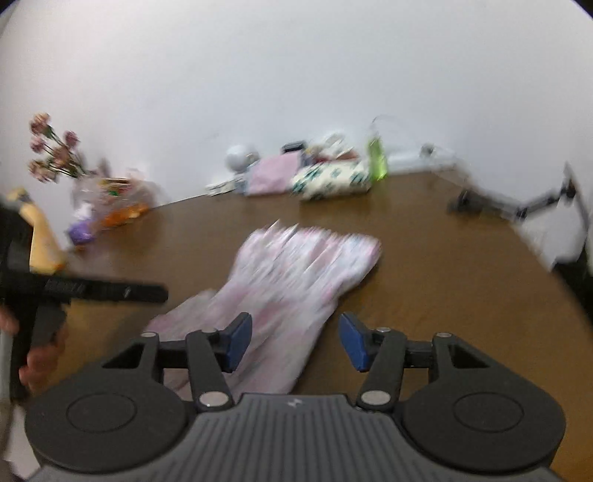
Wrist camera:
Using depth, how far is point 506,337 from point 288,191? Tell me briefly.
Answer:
Just about 0.496 m.
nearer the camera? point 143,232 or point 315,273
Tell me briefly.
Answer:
point 315,273
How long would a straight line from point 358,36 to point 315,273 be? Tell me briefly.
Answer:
The distance is about 0.604 m.
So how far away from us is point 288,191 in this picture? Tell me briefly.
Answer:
That's 0.583 m.
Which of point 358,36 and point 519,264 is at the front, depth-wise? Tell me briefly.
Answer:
Looks like point 519,264.
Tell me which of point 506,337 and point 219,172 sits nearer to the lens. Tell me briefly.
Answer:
Point 506,337 is nearer.
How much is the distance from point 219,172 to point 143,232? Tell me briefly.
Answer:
Best guess: 0.309 m.
